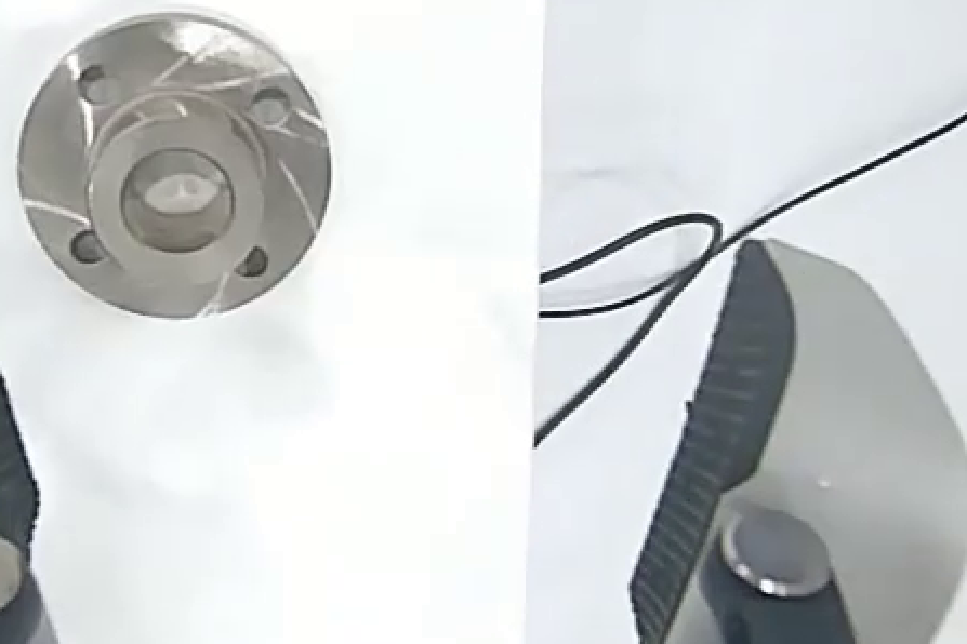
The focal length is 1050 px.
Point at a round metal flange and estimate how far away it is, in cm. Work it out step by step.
Position in the image: (176, 173)
Edges: (23, 195), (324, 135)
Size in pixels = sqrt((324 - 23)^2 + (195 - 135)^2) = 307 px
Physical size ≈ 5.3 cm
Distance = focal length * physical size / size in pixels = 1050 * 5.3 / 307 = 18.1 cm
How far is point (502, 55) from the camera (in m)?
0.198
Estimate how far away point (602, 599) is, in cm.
97.4
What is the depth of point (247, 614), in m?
0.237
